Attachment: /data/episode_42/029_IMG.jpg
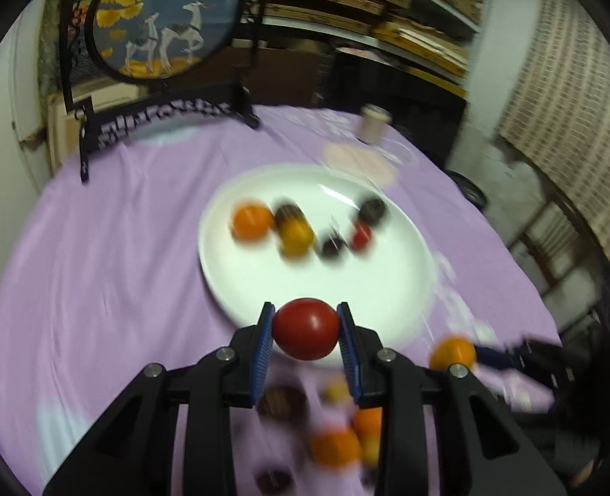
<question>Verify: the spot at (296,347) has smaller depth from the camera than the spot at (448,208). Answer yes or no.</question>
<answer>yes</answer>
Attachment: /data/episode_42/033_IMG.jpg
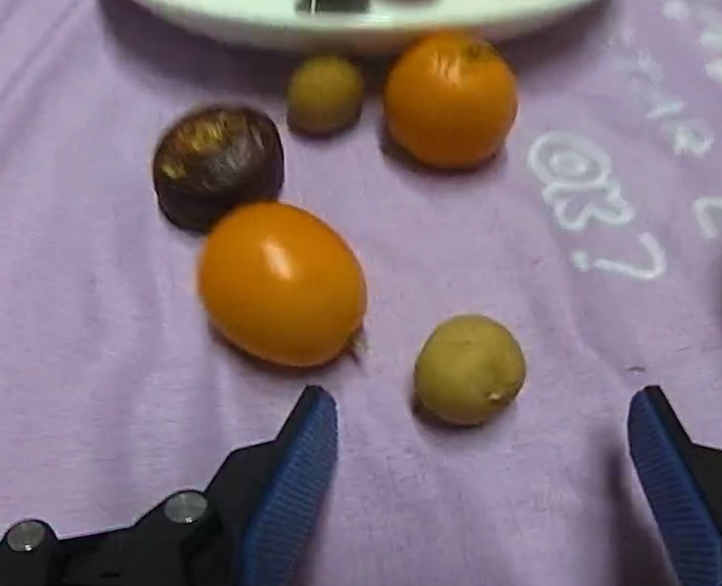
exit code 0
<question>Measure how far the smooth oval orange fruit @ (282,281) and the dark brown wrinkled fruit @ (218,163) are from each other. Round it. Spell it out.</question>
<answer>five centimetres</answer>
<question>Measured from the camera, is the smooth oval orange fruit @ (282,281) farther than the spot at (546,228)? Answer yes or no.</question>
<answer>no</answer>
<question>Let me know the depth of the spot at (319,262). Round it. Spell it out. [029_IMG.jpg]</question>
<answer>twenty-six centimetres</answer>
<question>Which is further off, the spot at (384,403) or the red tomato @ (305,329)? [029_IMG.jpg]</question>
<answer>the red tomato @ (305,329)</answer>
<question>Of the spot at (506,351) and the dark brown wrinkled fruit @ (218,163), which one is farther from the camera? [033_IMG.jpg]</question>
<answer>the dark brown wrinkled fruit @ (218,163)</answer>
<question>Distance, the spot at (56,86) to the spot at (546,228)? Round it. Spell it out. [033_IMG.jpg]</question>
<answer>eighteen centimetres</answer>
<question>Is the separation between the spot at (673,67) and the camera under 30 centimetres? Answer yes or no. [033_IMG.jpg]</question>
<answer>yes</answer>
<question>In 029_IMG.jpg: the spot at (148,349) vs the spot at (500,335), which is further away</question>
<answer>the spot at (500,335)</answer>
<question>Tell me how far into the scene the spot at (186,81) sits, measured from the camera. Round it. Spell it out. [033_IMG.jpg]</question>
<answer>twenty centimetres</answer>
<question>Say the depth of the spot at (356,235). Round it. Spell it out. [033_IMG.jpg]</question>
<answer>sixteen centimetres</answer>
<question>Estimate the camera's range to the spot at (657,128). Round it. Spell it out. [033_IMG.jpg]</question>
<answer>nineteen centimetres</answer>
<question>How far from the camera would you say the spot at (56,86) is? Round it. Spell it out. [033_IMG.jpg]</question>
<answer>nineteen centimetres</answer>
